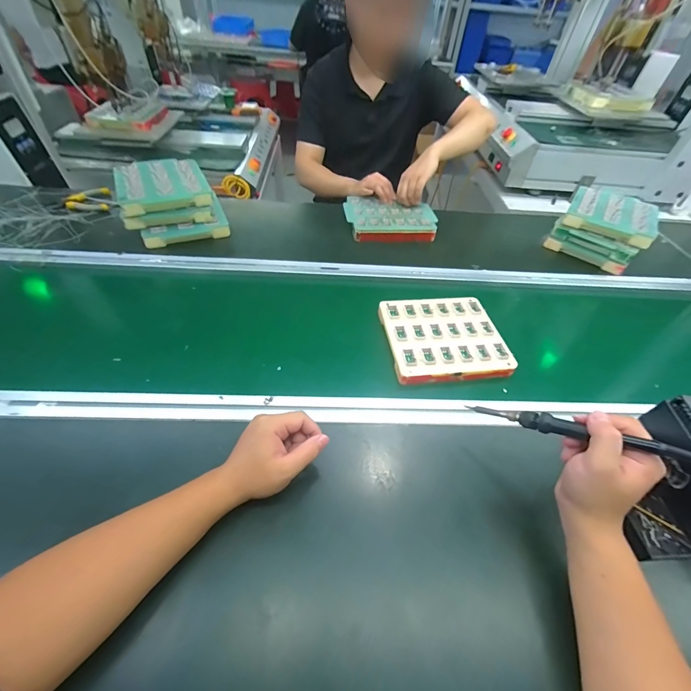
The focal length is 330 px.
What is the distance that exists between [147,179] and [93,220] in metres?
0.176

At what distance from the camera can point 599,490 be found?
0.312m

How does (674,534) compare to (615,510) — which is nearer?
(615,510)

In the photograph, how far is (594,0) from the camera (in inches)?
46.08

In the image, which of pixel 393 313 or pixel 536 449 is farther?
pixel 393 313

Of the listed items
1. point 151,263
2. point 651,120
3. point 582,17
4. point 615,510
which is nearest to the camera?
point 615,510

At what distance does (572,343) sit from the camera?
149.4cm

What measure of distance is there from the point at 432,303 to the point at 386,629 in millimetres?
504

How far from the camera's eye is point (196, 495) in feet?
1.092

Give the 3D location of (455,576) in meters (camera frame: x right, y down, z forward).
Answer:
(0.140, 0.294, 0.420)

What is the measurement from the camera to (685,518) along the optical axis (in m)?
0.395

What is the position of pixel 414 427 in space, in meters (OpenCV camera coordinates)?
(0.101, 0.119, 0.481)

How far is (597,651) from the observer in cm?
28.7

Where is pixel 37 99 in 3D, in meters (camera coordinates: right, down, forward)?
(-0.837, -0.669, 0.897)

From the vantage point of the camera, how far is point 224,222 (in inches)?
29.53

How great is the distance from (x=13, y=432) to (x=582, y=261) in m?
1.106

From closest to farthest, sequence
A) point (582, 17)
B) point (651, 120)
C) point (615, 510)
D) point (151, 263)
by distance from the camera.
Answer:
point (615, 510) → point (151, 263) → point (651, 120) → point (582, 17)

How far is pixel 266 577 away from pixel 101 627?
176 mm

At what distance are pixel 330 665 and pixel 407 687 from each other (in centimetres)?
9.1

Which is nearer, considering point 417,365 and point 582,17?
point 417,365

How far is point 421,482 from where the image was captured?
468 millimetres

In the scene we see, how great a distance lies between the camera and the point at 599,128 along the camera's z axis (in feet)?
3.225

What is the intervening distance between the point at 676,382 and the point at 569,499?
0.995 meters
